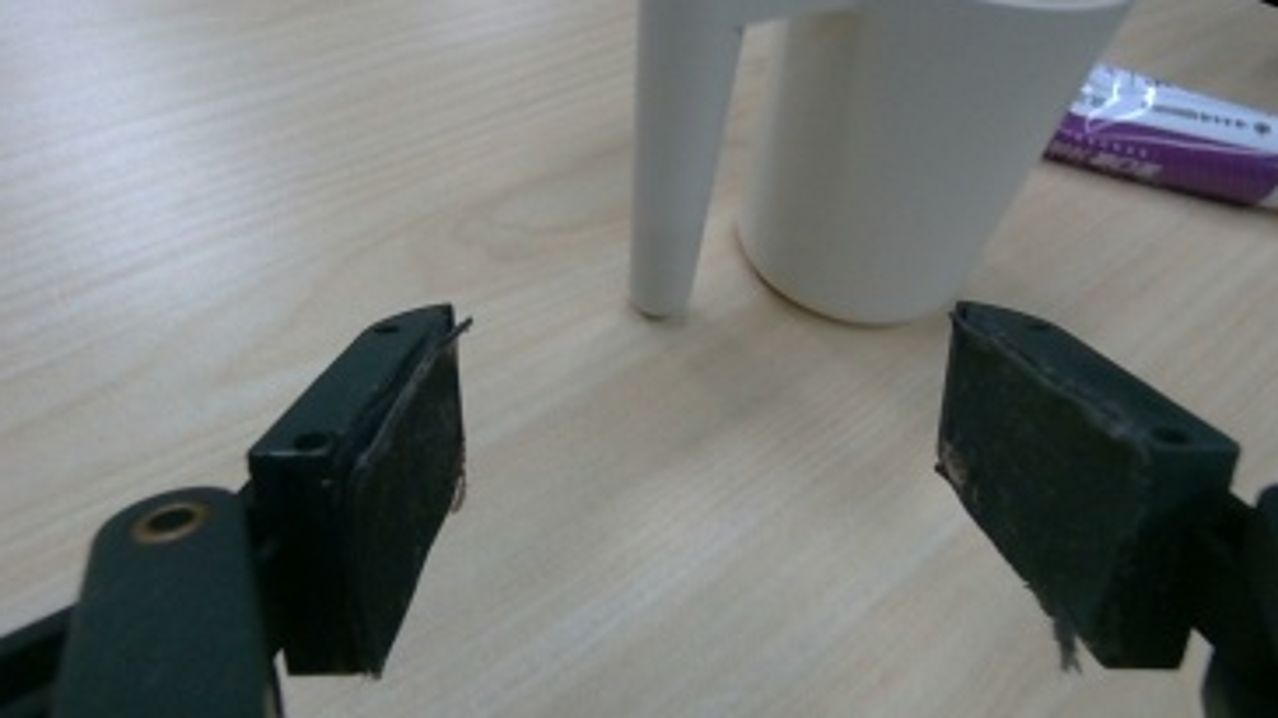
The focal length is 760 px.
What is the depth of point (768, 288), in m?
0.225
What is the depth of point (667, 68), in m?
0.152
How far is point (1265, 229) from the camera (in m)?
0.271
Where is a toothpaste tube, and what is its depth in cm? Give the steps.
Location: (1153, 131)
Edges: (1201, 193), (1223, 104)
Span in the image = sqrt((1223 - 1201)**2 + (193 - 104)**2) = 92 px
True span ~ 3.1 cm
Distance = focal length * true span / span in the image = 760 * 3.1 / 92 = 25.6 cm
